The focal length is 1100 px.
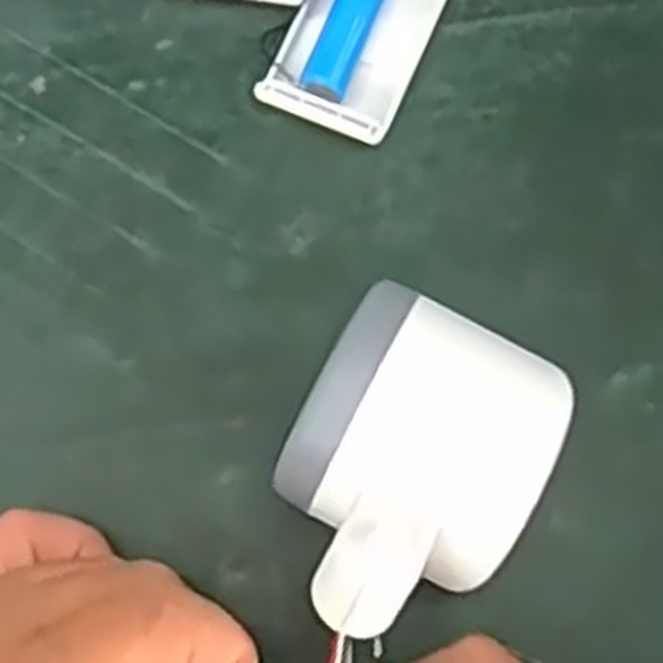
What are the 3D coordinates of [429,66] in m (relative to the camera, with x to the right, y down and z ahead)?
(0.030, -0.080, 0.329)

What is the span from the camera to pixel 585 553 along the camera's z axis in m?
0.30

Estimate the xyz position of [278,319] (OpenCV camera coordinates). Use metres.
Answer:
(-0.015, -0.004, 0.308)

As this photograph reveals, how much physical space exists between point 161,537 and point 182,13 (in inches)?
6.11

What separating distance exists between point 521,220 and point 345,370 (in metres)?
0.10

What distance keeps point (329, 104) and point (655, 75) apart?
10.1 centimetres

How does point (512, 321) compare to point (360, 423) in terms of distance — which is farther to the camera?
point (512, 321)

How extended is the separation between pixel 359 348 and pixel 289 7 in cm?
12.7

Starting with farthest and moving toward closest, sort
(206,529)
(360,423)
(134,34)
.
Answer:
1. (134,34)
2. (206,529)
3. (360,423)

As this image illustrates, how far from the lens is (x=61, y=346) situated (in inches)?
12.15

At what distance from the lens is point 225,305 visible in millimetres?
309

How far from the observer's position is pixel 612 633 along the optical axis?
298 millimetres

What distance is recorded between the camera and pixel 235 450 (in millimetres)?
302

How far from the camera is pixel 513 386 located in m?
0.26

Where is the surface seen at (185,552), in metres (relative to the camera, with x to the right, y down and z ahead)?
(-0.039, 0.057, 0.298)

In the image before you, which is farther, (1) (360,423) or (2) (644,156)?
(2) (644,156)

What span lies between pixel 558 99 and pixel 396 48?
2.02 inches

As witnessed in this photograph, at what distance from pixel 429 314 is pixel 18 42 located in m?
0.16

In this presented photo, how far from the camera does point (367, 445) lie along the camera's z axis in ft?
0.82

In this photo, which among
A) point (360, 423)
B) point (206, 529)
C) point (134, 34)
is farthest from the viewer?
point (134, 34)

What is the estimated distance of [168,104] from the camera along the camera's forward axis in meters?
0.33

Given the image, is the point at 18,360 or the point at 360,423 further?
the point at 18,360

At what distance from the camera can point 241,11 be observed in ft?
1.08
